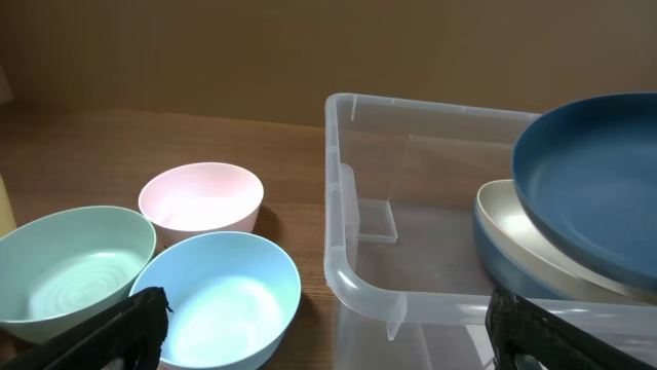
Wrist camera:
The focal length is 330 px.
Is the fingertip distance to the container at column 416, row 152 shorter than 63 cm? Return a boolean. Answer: True
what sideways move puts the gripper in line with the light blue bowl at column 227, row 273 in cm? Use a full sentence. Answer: The lateral move that lines the hand up with the light blue bowl at column 227, row 273 is 9 cm left.
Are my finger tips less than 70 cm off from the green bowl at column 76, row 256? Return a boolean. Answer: True
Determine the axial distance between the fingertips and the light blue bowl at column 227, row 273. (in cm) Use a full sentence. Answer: In the gripper's forward direction, the gap from the tips to the light blue bowl at column 227, row 273 measures 16 cm.
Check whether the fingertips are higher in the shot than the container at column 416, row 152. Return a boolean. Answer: False.
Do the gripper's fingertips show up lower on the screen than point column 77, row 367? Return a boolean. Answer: False.
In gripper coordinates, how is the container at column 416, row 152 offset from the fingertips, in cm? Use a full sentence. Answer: The hand-frame displacement from the fingertips to the container at column 416, row 152 is 10 cm right, 7 cm down and 30 cm forward.
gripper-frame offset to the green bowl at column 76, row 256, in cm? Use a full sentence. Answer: In the end effector's own frame, reaching the green bowl at column 76, row 256 takes a move of 23 cm left, 12 cm down and 17 cm forward.
